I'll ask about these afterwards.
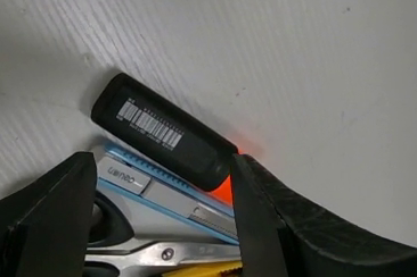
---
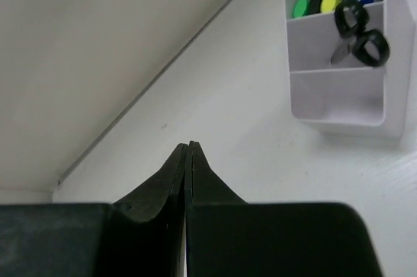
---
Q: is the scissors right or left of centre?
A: right
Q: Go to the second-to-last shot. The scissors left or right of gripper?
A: left
